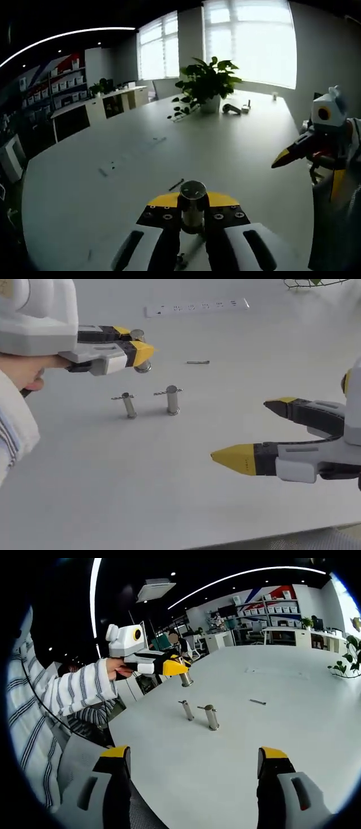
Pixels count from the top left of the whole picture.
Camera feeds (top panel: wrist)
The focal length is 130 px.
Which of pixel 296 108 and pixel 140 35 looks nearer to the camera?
pixel 296 108

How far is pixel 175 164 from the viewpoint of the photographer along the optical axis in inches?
16.06

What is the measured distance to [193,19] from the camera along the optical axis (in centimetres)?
203.3

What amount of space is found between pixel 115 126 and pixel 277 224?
85.0cm

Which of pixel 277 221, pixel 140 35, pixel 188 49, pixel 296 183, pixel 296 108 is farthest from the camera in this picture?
pixel 140 35

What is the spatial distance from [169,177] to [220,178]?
13.8cm

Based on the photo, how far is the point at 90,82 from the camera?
154.30 inches

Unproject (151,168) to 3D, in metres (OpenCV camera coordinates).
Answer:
(-0.088, 0.100, 0.394)

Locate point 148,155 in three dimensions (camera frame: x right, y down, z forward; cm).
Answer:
(-11.2, 6.9, 45.9)

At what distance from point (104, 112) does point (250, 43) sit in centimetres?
315.0

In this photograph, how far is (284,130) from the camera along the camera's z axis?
0.555 m

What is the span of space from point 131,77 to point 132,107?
66.80 inches

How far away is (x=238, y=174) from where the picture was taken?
33.9 cm

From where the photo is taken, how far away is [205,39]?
2.168 metres

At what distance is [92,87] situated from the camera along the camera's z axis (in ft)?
8.296

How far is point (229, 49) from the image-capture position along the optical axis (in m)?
2.000
